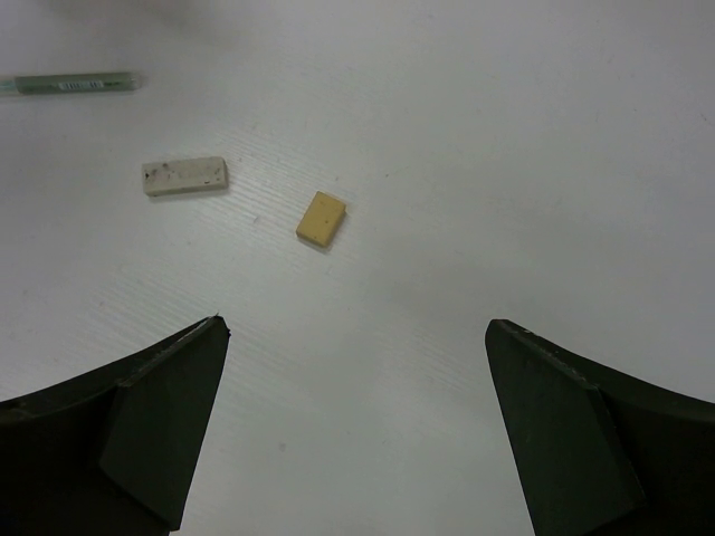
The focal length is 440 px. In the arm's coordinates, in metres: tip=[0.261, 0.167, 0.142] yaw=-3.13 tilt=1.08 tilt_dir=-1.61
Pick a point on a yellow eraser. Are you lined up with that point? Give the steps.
Yellow eraser: pixel (324, 217)
Where the gripper would land if lowered straight down: (337, 345)
Gap right in the image: about -0.009 m
Gap up in the image: about 0.083 m
Image right, in the arm's axes = (cos(yaw), sin(yaw)) = (cos(-3.13), sin(-3.13)) = (-1.000, -0.012)
Image up, in the arm's axes = (-sin(yaw), cos(yaw)) = (0.012, -1.000)
Move = gap right * image right + gap up * image up = -0.009 * (-1.000, -0.012) + 0.083 * (0.012, -1.000) = (0.010, -0.083) m
Goal = tip + move = (0.261, 0.167) + (0.010, -0.083) = (0.271, 0.084) m
Length of the move = sqrt(0.010^2 + (-0.083)^2) = 0.084 m
Lined up (within 0.02 m)? 0.084 >= 0.02, so no
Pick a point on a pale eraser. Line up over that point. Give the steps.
Pale eraser: pixel (197, 173)
Where the gripper would land if lowered straight down: (337, 345)
Gap right in the image: about -0.095 m
Gap up in the image: about 0.112 m
Image right, in the arm's axes = (cos(yaw), sin(yaw)) = (cos(-3.13), sin(-3.13)) = (-1.000, -0.012)
Image up, in the arm's axes = (-sin(yaw), cos(yaw)) = (0.012, -1.000)
Move = gap right * image right + gap up * image up = -0.095 * (-1.000, -0.012) + 0.112 * (0.012, -1.000) = (0.096, -0.111) m
Goal = tip + move = (0.261, 0.167) + (0.096, -0.111) = (0.357, 0.056) m
Length of the move = sqrt(0.096^2 + (-0.111)^2) = 0.147 m
Lined up before the move (within 0.02 m)? 0.147 >= 0.02, so no
